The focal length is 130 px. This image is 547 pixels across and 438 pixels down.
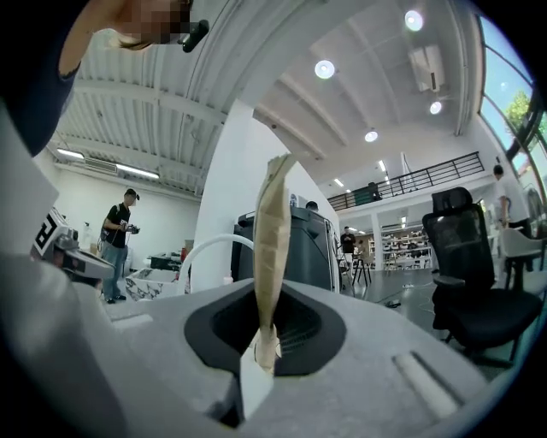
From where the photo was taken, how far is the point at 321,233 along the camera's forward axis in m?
0.72

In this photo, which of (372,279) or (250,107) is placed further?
(372,279)

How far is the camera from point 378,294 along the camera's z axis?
1725 millimetres

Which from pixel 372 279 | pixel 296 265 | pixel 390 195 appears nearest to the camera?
pixel 296 265

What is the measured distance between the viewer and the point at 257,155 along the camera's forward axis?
88.06 inches

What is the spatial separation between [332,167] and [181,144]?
19.755 ft

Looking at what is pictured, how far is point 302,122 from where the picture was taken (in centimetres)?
461.1

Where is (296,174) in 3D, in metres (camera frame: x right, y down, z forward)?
(0.538, -0.946, 2.758)

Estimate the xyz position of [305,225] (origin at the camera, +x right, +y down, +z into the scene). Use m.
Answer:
(0.172, 0.044, 0.647)

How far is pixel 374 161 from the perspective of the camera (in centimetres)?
421.9

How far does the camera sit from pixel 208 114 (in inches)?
53.16

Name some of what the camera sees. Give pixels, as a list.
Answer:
- long beige toothbrush (271, 239)
- person (116, 239)

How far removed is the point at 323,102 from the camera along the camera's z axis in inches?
143.61

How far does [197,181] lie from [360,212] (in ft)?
19.30

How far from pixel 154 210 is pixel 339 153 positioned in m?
7.68

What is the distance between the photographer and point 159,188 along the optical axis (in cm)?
314.8

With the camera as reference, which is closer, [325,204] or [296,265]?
[296,265]

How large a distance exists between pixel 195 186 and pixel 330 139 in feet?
19.34
